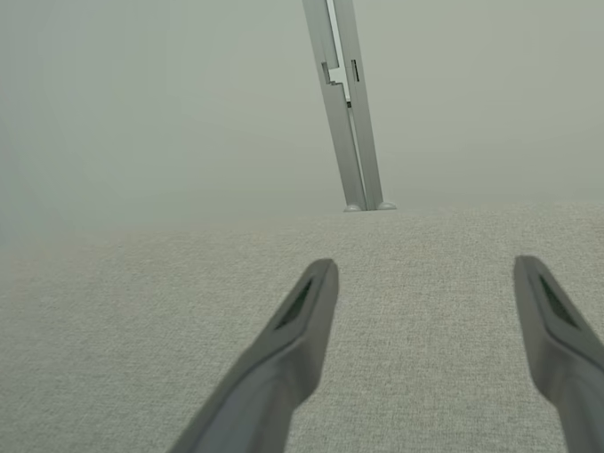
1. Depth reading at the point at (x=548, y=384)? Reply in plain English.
The range from the camera to the point at (x=548, y=384) is 0.08 metres.
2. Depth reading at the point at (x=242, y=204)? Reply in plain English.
The range from the camera to the point at (x=242, y=204) is 0.95 metres.
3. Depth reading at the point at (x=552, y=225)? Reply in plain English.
The range from the camera to the point at (x=552, y=225) is 0.38 metres.
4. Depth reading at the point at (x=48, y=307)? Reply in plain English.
The range from the camera to the point at (x=48, y=307) is 0.46 metres.
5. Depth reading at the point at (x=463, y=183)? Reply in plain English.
The range from the camera to the point at (x=463, y=183) is 0.78 metres.
